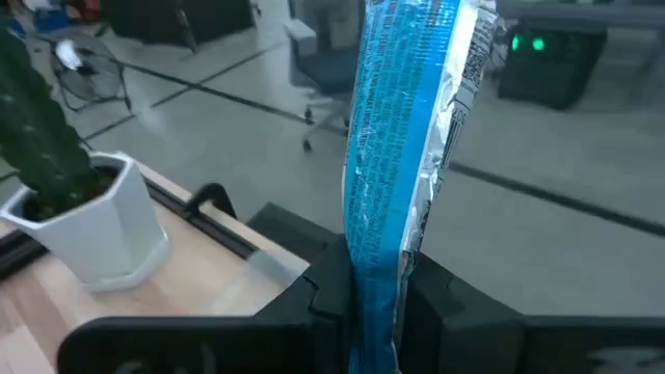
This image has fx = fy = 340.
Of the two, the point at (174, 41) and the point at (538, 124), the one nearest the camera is the point at (538, 124).
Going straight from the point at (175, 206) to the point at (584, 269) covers 1.58m.
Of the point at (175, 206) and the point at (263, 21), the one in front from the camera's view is the point at (175, 206).
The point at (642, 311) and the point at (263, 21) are 4.28m apart.
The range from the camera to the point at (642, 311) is 1.24m.
